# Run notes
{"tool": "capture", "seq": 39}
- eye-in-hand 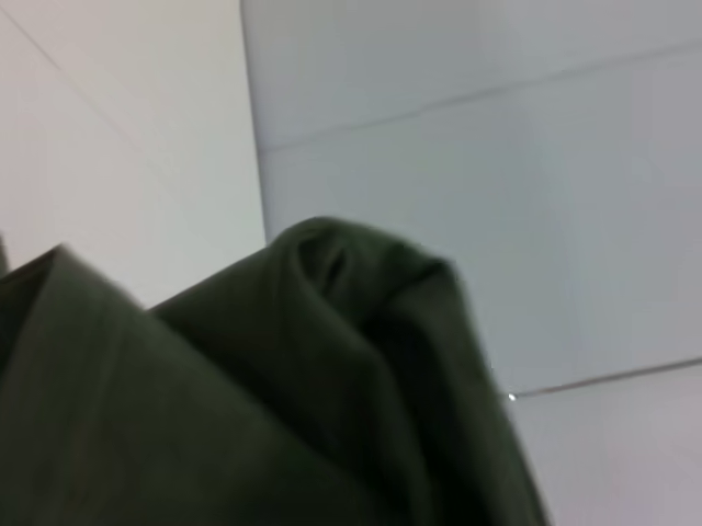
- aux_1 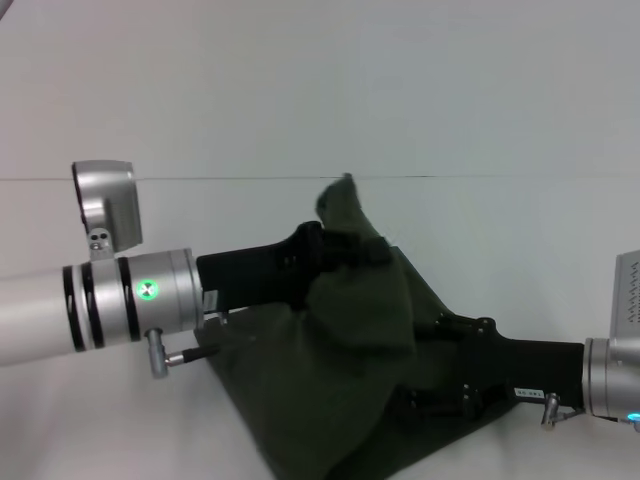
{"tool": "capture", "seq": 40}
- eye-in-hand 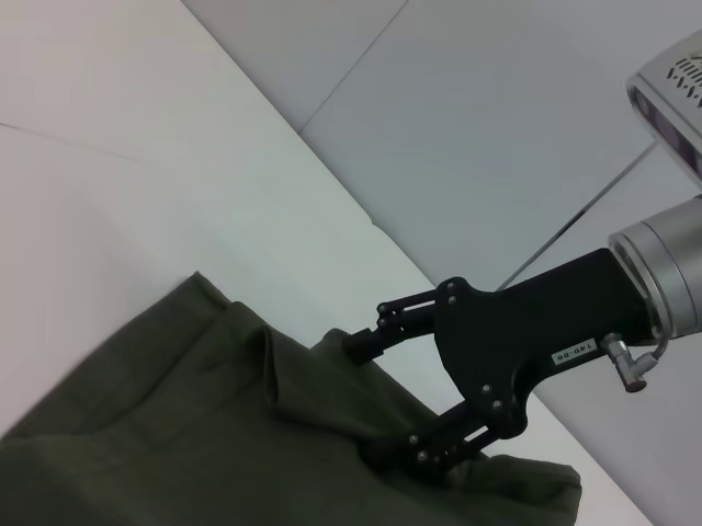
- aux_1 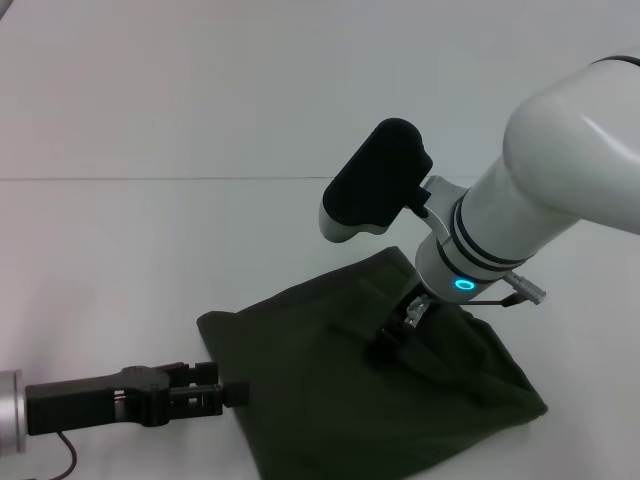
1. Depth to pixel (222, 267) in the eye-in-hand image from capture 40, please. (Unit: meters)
It's 0.469 metres away.
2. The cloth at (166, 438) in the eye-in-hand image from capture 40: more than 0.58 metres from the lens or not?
nope
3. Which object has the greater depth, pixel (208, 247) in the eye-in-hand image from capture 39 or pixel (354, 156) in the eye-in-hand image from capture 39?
Pixel (354, 156) in the eye-in-hand image from capture 39 is the farther one.
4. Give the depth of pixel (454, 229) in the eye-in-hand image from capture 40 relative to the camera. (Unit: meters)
I'd say 0.853 metres.
